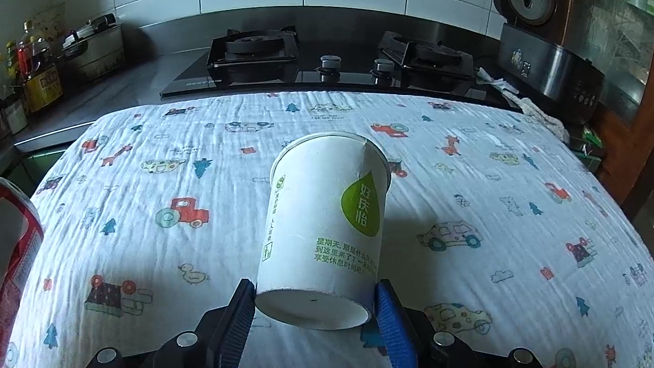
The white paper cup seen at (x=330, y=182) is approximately 2.1 in in width.
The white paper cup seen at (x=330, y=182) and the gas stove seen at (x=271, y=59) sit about 20.9 in from each other.
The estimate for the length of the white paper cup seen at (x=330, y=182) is 3.8 in.
